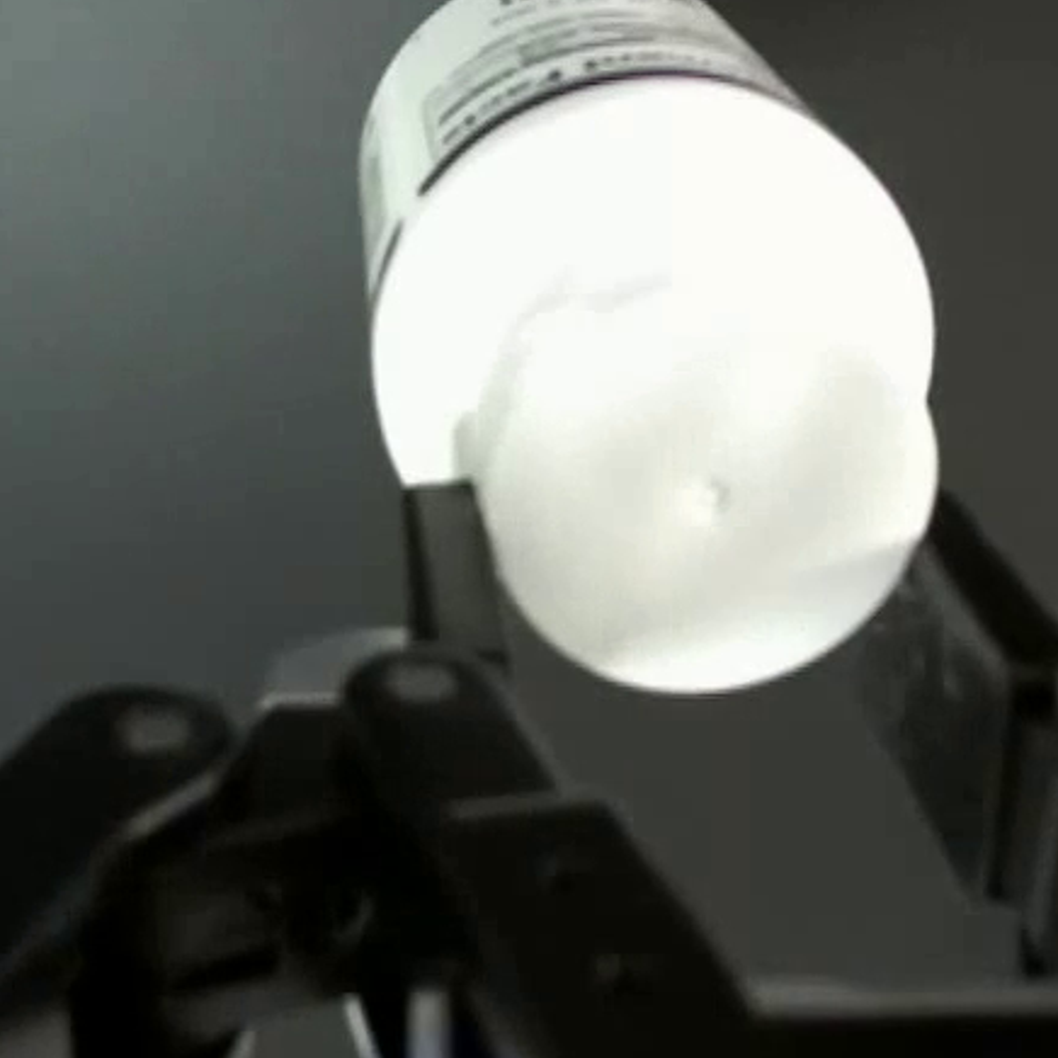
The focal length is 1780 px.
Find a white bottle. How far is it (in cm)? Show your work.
Pixel: (646, 260)
Edge pixels: (465, 479), (843, 145)
Span in the image = √((843 − 465)² + (479 − 145)²) = 504 px
True span ≈ 4.7 cm
Distance from the camera = focal length × true span ÷ span in the image = 1780 × 4.7 ÷ 504 = 16.6 cm
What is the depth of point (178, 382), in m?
0.378
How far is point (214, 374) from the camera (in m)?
0.377
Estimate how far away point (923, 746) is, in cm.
15.3
